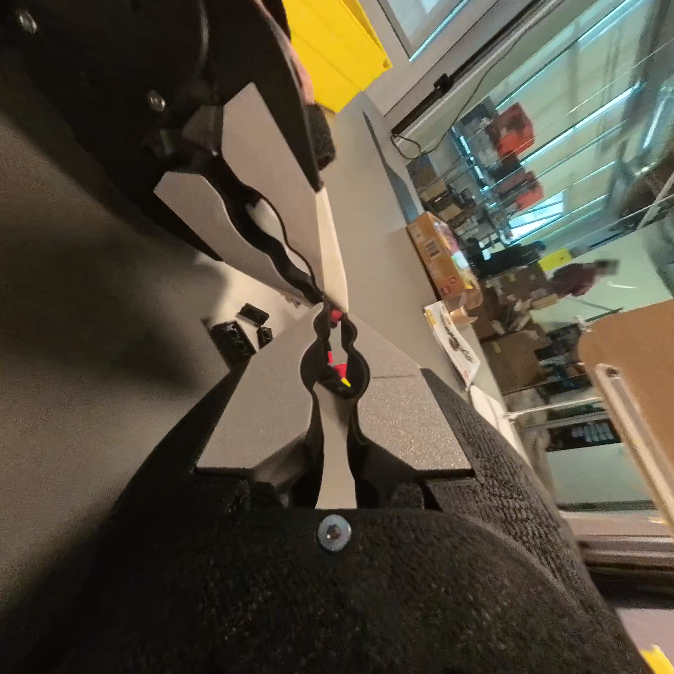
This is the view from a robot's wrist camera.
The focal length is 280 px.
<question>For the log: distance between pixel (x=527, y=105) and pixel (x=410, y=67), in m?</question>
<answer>roughly 1.95 m</answer>
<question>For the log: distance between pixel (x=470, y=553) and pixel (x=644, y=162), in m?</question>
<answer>roughly 6.82 m</answer>
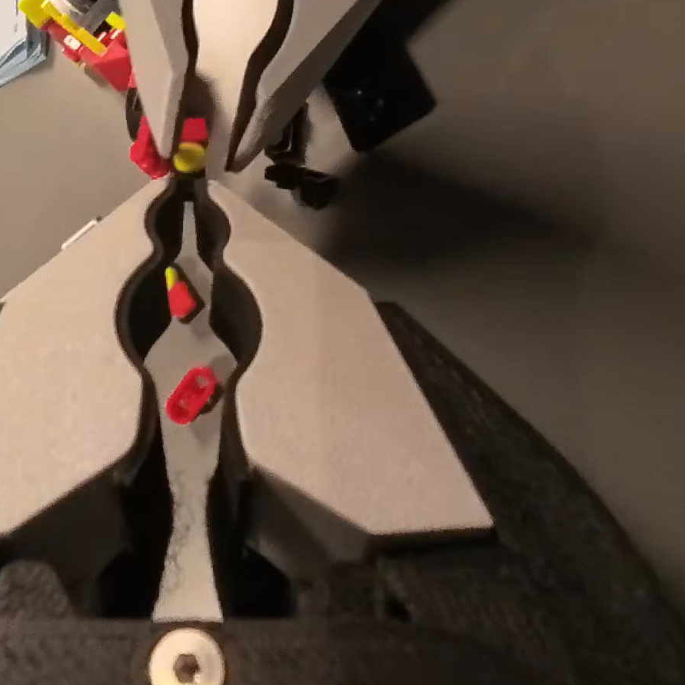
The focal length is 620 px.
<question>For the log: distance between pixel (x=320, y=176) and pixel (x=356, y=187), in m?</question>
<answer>roughly 0.01 m</answer>
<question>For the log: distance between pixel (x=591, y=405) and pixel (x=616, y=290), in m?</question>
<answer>roughly 0.02 m</answer>
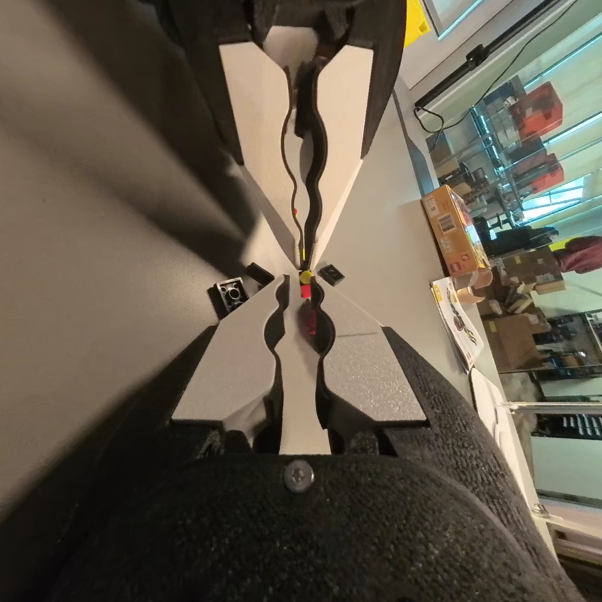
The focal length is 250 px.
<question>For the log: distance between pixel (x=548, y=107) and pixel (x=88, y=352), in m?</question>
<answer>roughly 4.57 m</answer>
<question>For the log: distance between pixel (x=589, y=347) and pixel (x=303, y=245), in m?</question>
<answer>roughly 7.15 m</answer>
